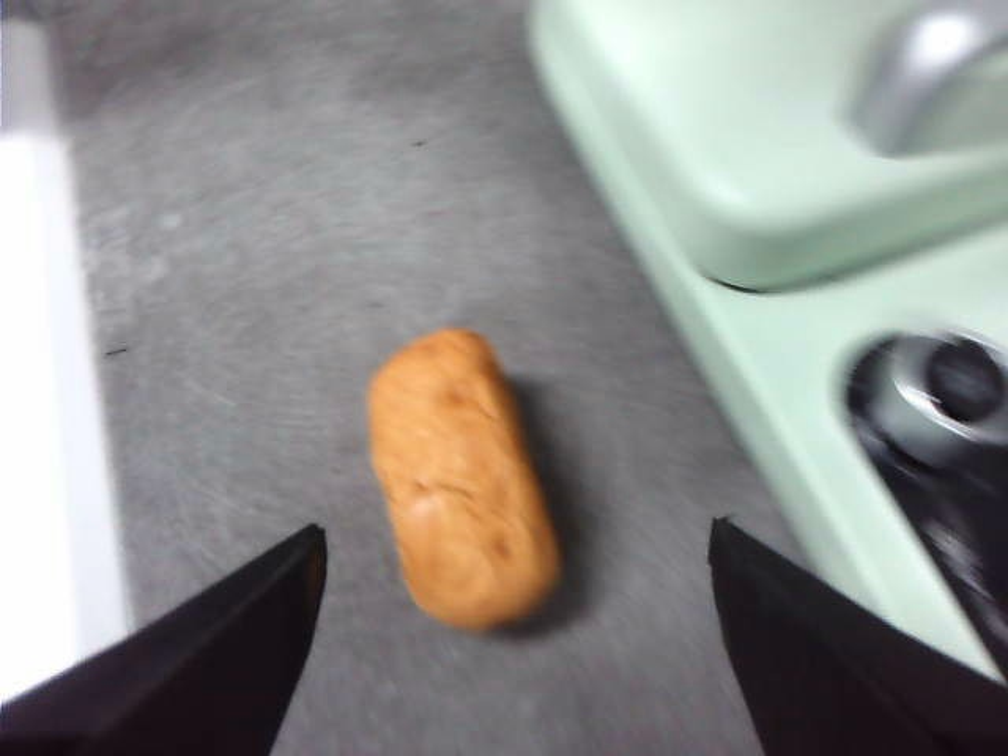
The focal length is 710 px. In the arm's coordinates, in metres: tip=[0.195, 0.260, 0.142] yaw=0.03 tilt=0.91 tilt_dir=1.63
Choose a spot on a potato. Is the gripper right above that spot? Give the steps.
Potato: at (463, 478)
Where the gripper would land: (529, 665)
Offset right in the picture ≈ -0.019 m
Offset up in the picture ≈ 0.043 m
Picture right, in the arm's axes = (cos(yaw), sin(yaw)) = (cos(0.03), sin(0.03)) = (1.000, 0.030)
Picture up, in the arm's axes = (-sin(yaw), cos(yaw)) = (-0.030, 1.000)
Move = offset right × picture right + offset up × picture up = -0.019 × (1.000, 0.030) + 0.043 × (-0.030, 1.000) = (-0.020, 0.042) m
Goal = tip + move = (0.195, 0.260) + (-0.020, 0.042) = (0.175, 0.302) m
Distance to move = √((-0.020)² + 0.042²) = 0.047 m
Lined up (within 0.02 m)? 0.047 ≥ 0.02, so no
